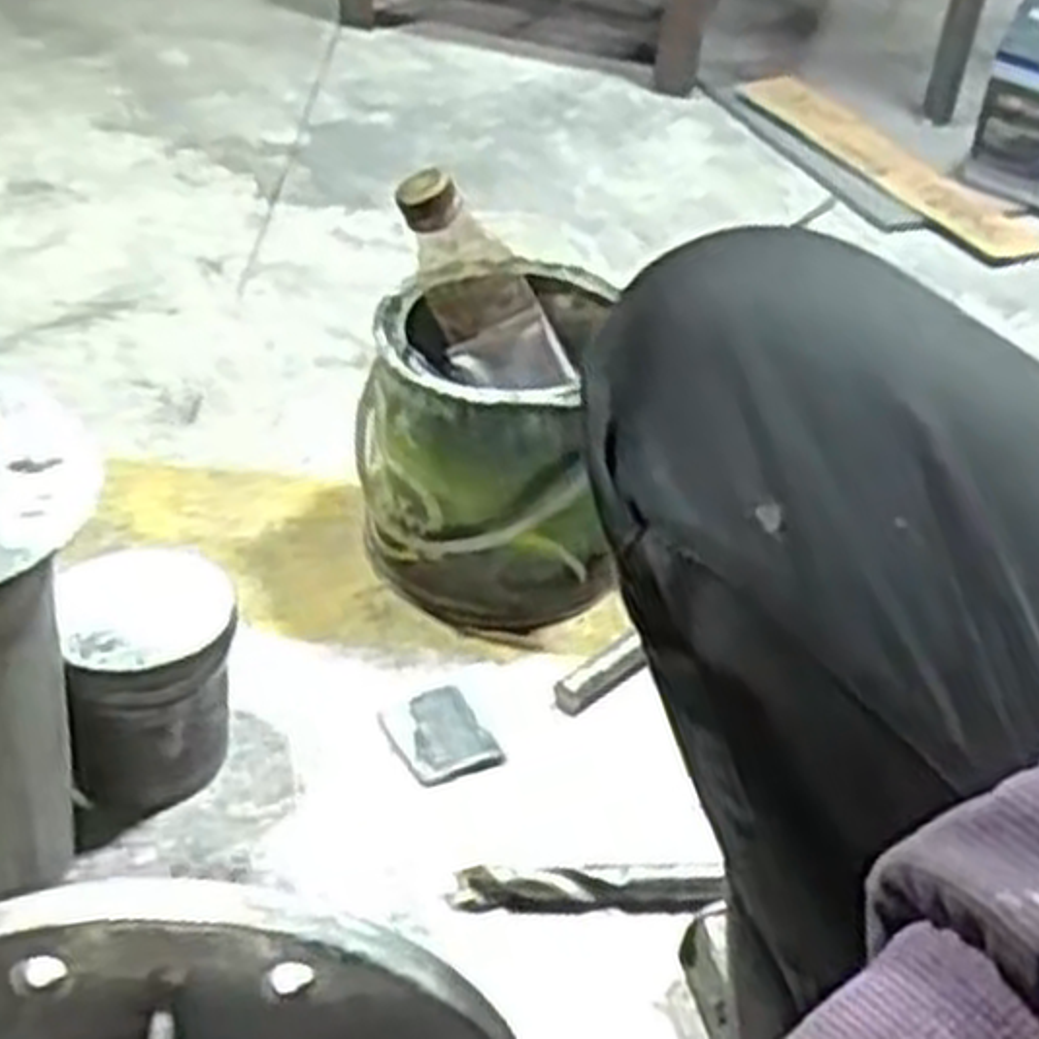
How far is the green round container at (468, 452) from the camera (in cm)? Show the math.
Endpoints: (517, 257), (515, 637)
Actual size: about 21.9 cm
Size in pixels = sqrt((517 - 515)^2 + (637 - 257)^2) = 380 px
Focal length: about 1550 px
Depth = focal length * actual size / size in pixels = 1550 * 21.9 / 380 = 89.3 cm
